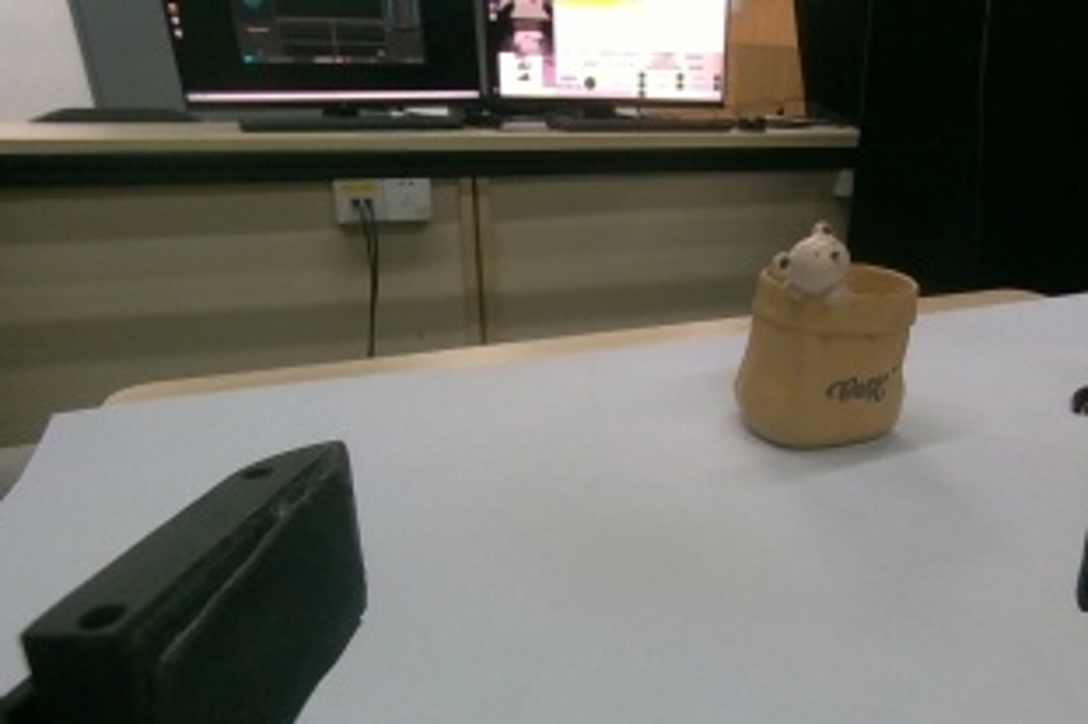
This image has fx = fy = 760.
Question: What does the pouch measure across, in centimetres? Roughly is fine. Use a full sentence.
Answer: To fit around the pouch, the fingers should spread 7 cm.

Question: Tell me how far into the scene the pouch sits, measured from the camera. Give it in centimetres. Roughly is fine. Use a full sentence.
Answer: The pouch appears at a camera distance of 36 cm.

